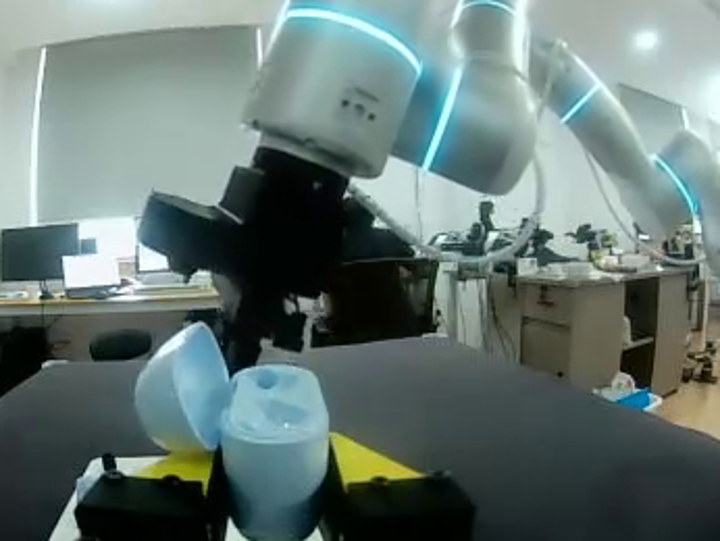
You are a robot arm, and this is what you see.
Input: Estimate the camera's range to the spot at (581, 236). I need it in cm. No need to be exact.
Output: ~242 centimetres
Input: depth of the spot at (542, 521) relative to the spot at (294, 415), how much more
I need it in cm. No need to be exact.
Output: ~12 centimetres
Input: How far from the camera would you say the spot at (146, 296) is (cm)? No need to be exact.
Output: ~189 centimetres
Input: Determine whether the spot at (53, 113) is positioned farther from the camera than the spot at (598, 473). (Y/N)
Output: Y
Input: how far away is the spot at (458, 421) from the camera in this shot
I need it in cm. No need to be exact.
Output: ~39 centimetres
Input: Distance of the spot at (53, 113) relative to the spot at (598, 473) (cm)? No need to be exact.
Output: ~309 centimetres
